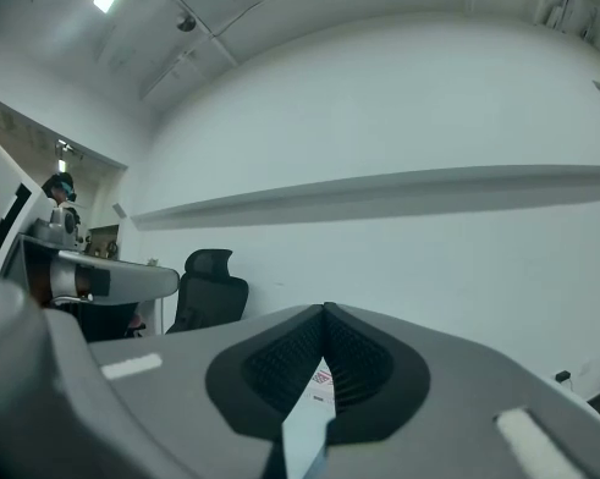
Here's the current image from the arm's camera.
Check which of pixel column 496, row 171 and pixel column 290, row 238 is farther from the camera. Answer in a sentence.
Pixel column 290, row 238 is further away.
From the camera's point of view, is pixel column 379, row 196 or pixel column 202, row 209 farther away? Answer in a sentence.
Pixel column 202, row 209 is further away.
what is distance of pixel column 298, row 212 to the camera
Tell me briefly.
Around 1044 millimeters.
In this photo, does pixel column 326, row 229 lie less than 660 millimeters from the point the shot was taken from?
no
Please report the distance between the lens and pixel column 473, row 236. Tell me briefly.
About 613 millimeters from the camera.
Please estimate how far pixel column 326, row 229 lies from pixel column 290, row 238. Tell me briefly.
About 222 millimeters apart.
Pixel column 202, row 209 and pixel column 379, row 196: distance? Answer in a sentence.
I get 1352 millimeters.
